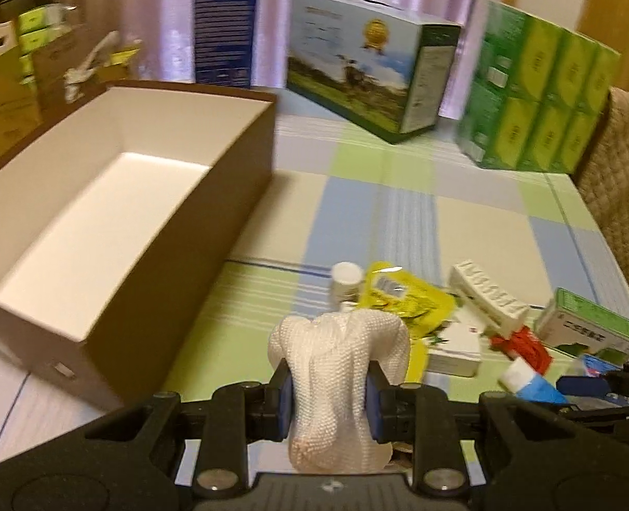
Point (137, 272) sits 21.2 centimetres from the camera.
From the viewpoint of this photo, point (42, 231) is 38.3 centimetres away.
In terms of distance to the camera, between point (454, 392) and point (523, 166) the larger belongs to point (523, 166).
Along the camera's viewing axis, point (227, 401) is 9.0 centimetres out.
Point (316, 132) and point (124, 54) differ in depth, and the closer of them is point (316, 132).
The estimated distance from point (316, 132) to point (42, 231) is 42.2 centimetres.
